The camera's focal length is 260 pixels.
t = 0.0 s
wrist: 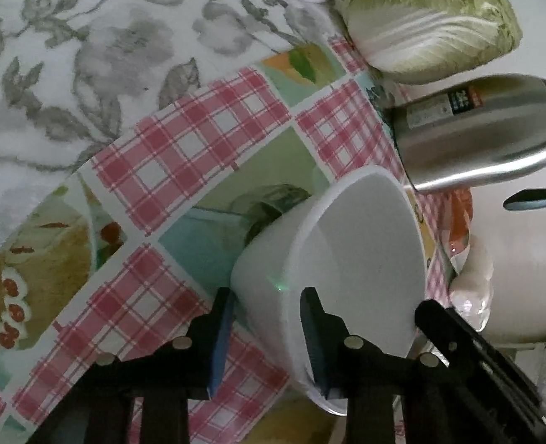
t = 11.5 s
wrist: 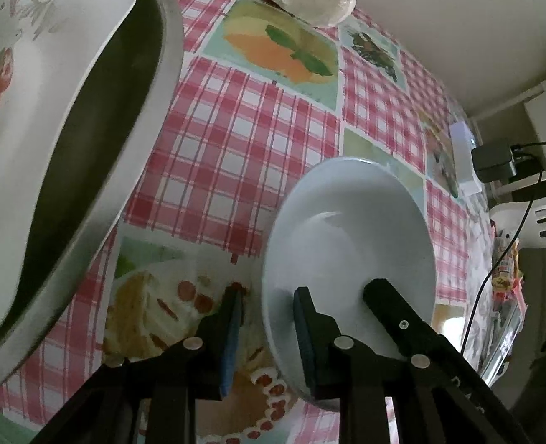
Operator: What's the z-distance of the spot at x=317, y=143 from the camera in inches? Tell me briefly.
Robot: Roughly 6.8 in from the viewpoint.
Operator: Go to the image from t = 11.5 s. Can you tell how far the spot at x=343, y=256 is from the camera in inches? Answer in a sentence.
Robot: I'd say 5.8 in.
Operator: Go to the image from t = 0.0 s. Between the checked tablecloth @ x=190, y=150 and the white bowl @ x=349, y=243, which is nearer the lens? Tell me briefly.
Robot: The checked tablecloth, by the look of it.
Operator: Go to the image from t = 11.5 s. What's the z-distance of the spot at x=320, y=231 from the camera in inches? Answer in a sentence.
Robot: It's about 5.5 in away.
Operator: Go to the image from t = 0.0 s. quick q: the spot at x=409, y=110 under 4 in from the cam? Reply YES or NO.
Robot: NO
